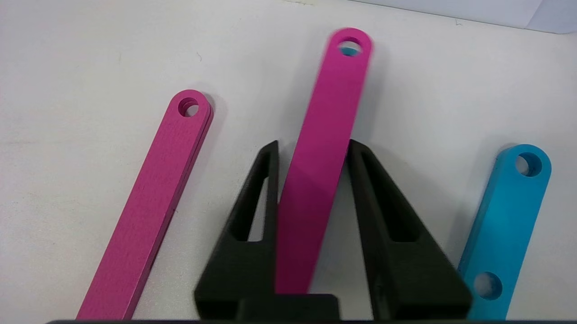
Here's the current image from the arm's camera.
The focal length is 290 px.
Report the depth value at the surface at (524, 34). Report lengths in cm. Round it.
Maybe 13 centimetres.
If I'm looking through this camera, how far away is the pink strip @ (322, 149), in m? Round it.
0.11 metres or so.
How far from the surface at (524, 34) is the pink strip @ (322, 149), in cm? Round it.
Roughly 11 centimetres.
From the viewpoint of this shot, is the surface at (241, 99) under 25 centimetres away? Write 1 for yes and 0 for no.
1
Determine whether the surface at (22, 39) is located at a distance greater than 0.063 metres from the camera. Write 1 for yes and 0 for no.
1
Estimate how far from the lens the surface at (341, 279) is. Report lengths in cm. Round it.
11 centimetres, roughly.
